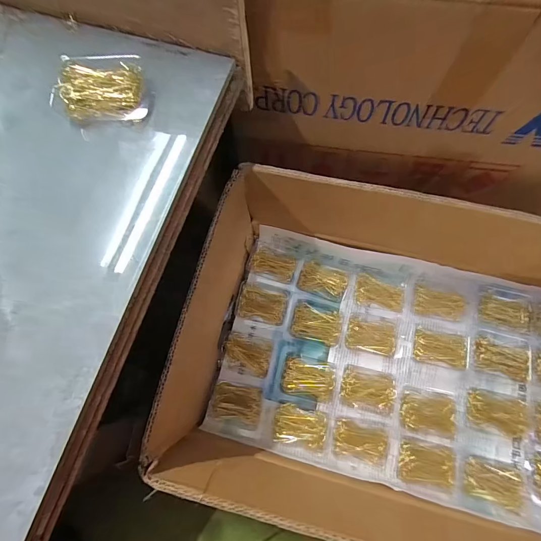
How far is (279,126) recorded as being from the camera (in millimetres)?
438

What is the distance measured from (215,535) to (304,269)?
35.1 cm

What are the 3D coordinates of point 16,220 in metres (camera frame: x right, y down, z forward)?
(-0.214, -0.042, 0.276)

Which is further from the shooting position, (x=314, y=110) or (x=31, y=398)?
(x=314, y=110)

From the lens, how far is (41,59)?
13.01 inches

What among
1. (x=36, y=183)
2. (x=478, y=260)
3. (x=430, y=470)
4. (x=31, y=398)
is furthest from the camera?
(x=478, y=260)

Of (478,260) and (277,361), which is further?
(478,260)

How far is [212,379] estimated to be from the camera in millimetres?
490

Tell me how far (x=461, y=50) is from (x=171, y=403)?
43.5 cm

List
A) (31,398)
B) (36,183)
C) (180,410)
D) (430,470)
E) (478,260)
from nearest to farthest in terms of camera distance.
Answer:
(31,398)
(36,183)
(180,410)
(430,470)
(478,260)

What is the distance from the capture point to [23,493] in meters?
0.215

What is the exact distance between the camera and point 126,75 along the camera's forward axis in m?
0.289

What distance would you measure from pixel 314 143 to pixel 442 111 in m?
0.154

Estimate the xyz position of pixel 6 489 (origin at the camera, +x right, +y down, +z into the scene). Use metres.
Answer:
(-0.176, 0.147, 0.220)

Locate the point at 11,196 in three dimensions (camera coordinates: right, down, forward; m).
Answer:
(-0.222, -0.063, 0.282)

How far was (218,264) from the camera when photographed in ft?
1.270

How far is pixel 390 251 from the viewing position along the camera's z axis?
1.661 feet

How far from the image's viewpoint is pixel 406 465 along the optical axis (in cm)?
44.1

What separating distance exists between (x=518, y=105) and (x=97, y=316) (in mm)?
455

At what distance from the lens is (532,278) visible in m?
0.576

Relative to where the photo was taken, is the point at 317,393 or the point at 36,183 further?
the point at 317,393

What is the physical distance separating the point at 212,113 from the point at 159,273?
15.4 cm

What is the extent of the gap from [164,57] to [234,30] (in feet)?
0.245
